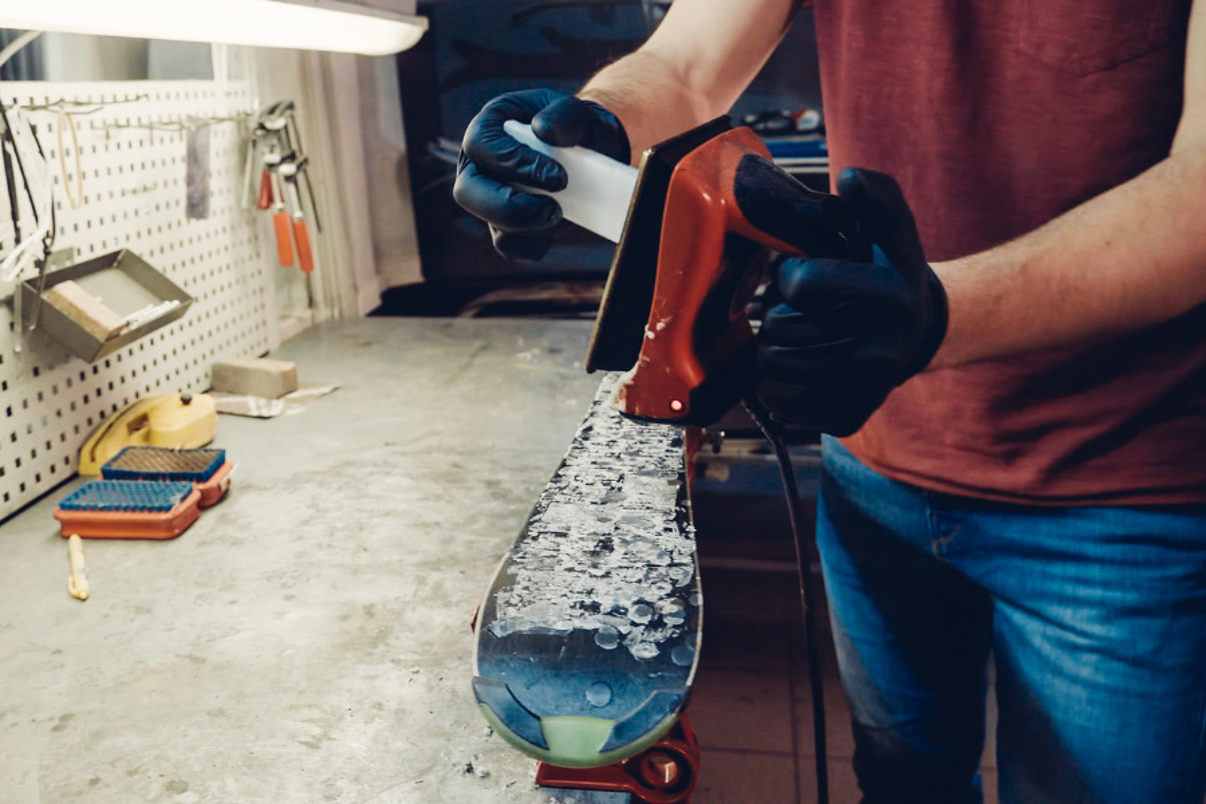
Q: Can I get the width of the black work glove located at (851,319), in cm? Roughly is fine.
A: I'd put it at 9 centimeters.
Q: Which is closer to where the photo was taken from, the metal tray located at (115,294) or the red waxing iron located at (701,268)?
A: The red waxing iron is nearer the lens.
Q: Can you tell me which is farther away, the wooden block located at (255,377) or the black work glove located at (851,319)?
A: The more distant is the wooden block.
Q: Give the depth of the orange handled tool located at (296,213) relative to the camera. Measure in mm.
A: The orange handled tool located at (296,213) sits about 1561 millimeters away.
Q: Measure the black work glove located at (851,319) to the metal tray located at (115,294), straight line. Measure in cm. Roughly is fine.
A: That's roughly 79 centimeters.
